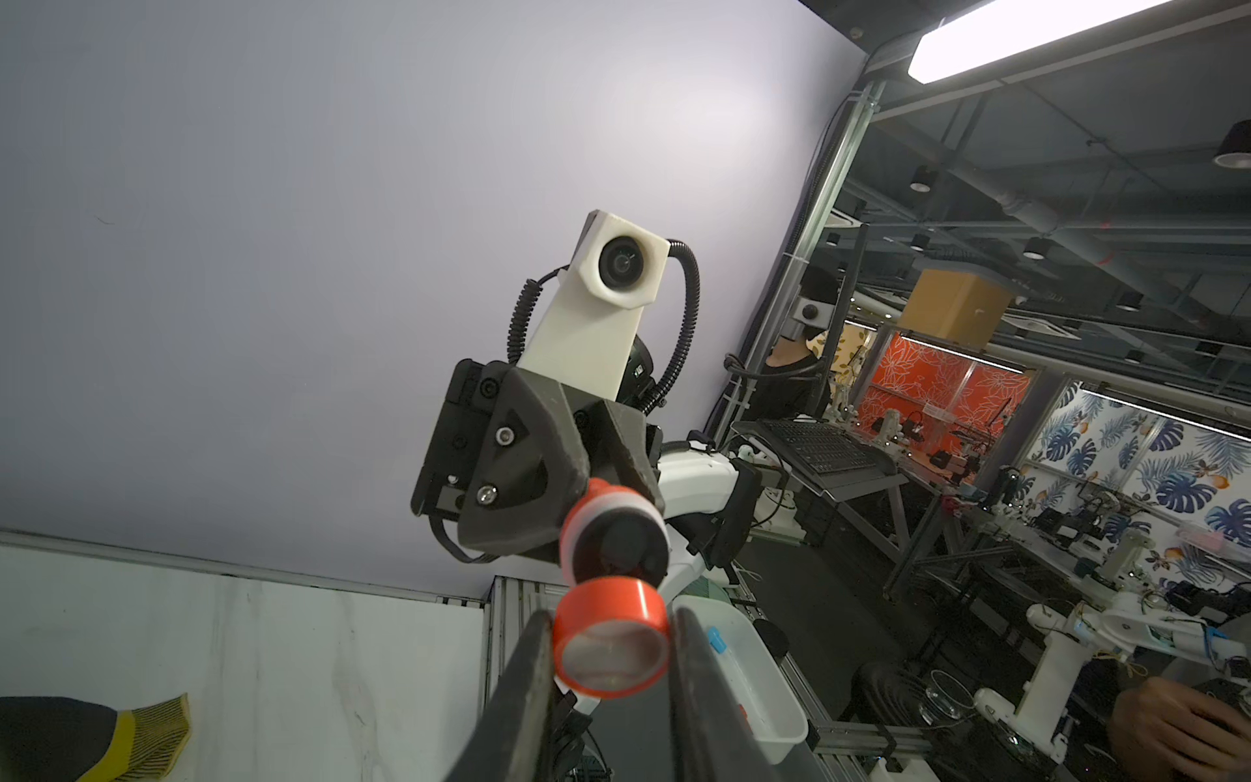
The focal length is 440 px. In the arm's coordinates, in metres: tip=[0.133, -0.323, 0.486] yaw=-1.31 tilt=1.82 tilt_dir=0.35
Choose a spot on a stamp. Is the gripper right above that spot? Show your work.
Stamp: at (612, 535)
Going straight down, the gripper lands at: (616, 634)
Error right in the picture ≈ -0.006 m
Error up in the picture ≈ 0.011 m
Picture right, in the arm's axes = (cos(yaw), sin(yaw)) = (cos(-1.31), sin(-1.31)) = (0.258, -0.966)
Picture up, in the arm's axes = (-sin(yaw), cos(yaw)) = (0.966, 0.258)
Move = error right · picture right + error up · picture up = -0.006 · (0.258, -0.966) + 0.011 · (0.966, 0.258) = (0.009, 0.009) m
New position = tip + move = (0.133, -0.323) + (0.009, 0.009) = (0.142, -0.314) m
Distance to move = √(0.009² + 0.009²) = 0.013 m
Lined up (within 0.02 m)? 0.013 < 0.02, so yes
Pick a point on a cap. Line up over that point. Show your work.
Cap: at (609, 650)
Going straight down, the gripper lands at: (616, 634)
Error right in the picture ≈ -0.002 m
Error up in the picture ≈ -0.009 m
Picture right, in the arm's axes = (cos(yaw), sin(yaw)) = (cos(-1.31), sin(-1.31)) = (0.258, -0.966)
Picture up, in the arm's axes = (-sin(yaw), cos(yaw)) = (0.966, 0.258)
Move = error right · picture right + error up · picture up = -0.002 · (0.258, -0.966) + (-0.009) · (0.966, 0.258) = (-0.009, 0.000) m
New position = tip + move = (0.133, -0.323) + (-0.009, 0.000) = (0.124, -0.323) m
Distance to move = √((-0.009)² + 0.000²) = 0.009 m
Lined up already (within 0.02 m)? 0.009 < 0.02, so yes
